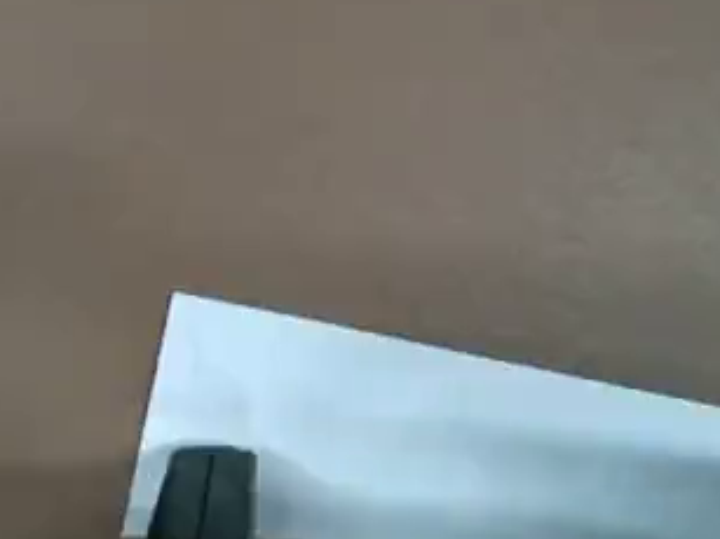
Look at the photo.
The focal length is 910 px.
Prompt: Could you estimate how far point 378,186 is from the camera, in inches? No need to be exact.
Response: 6

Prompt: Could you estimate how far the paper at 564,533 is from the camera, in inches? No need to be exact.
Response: 7

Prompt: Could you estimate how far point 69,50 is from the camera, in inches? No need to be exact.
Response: 6

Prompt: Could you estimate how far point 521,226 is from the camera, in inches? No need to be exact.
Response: 6

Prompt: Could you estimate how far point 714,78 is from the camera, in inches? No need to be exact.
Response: 7

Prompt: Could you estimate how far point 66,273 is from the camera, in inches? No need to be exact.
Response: 6

